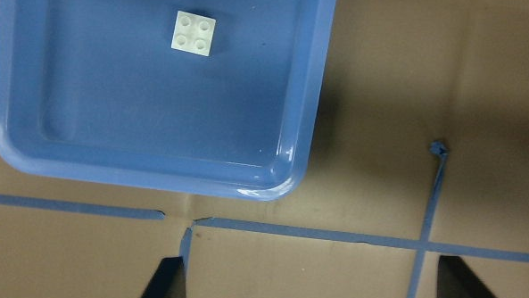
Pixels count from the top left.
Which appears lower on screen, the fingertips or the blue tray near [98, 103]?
the fingertips
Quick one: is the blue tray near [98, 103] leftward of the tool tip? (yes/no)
yes
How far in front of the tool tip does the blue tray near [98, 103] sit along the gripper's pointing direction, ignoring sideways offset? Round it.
24 centimeters
